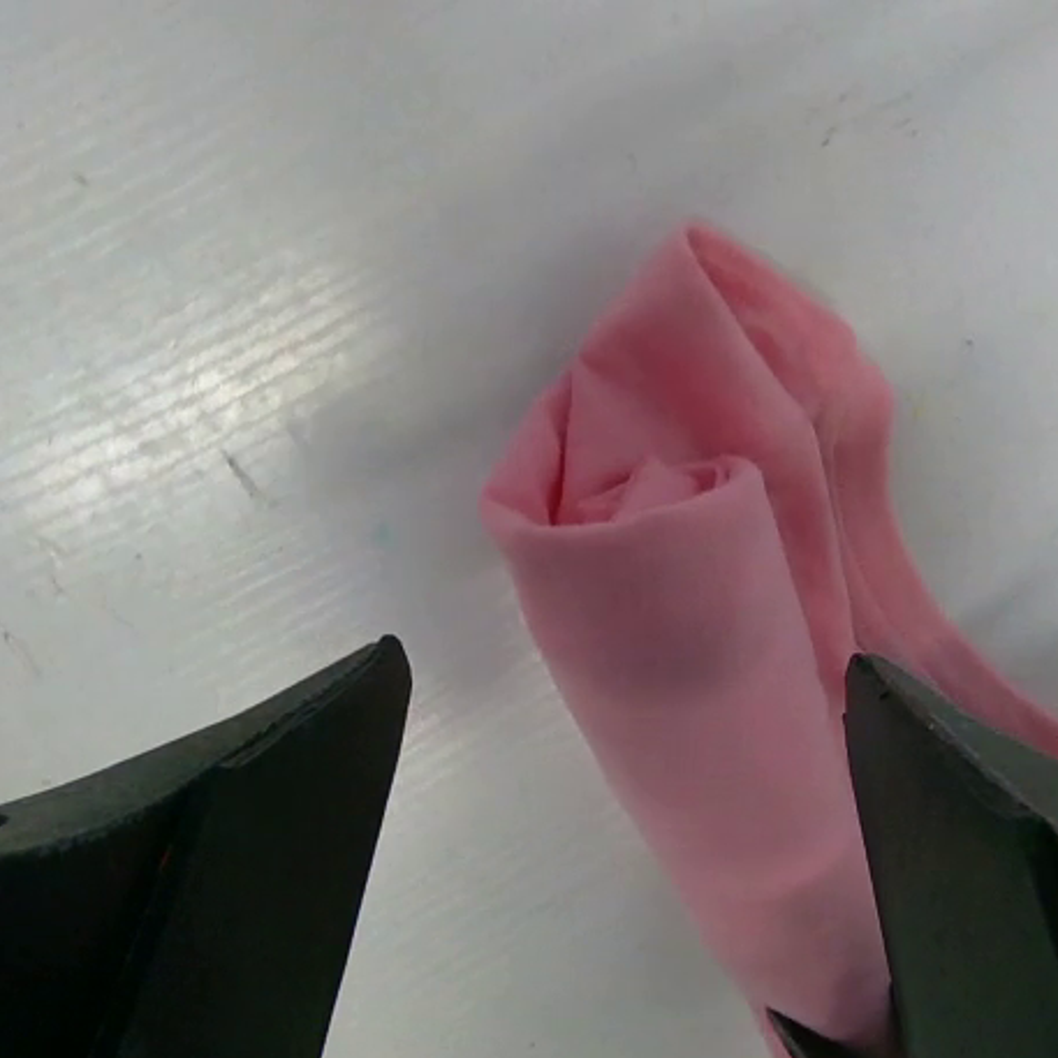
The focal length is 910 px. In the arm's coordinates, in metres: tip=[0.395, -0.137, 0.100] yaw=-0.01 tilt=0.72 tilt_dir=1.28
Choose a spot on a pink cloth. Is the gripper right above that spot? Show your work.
Pink cloth: pixel (691, 510)
Spot straight below the gripper: (581, 604)
Error right in the image ≈ 0.022 m
Error up in the image ≈ 0.021 m
Image right, in the arm's axes = (cos(yaw), sin(yaw)) = (cos(-0.01), sin(-0.01)) = (1.000, -0.010)
Image up, in the arm's axes = (-sin(yaw), cos(yaw)) = (0.010, 1.000)
Move = error right * image right + error up * image up = 0.022 * (1.000, -0.010) + 0.021 * (0.010, 1.000) = (0.022, 0.021) m
Goal = tip + move = (0.395, -0.137) + (0.022, 0.021) = (0.417, -0.116) m
Length of the move = sqrt(0.022^2 + 0.021^2) = 0.030 m
Lined up (within 0.02 m)? 0.030 >= 0.02, so no
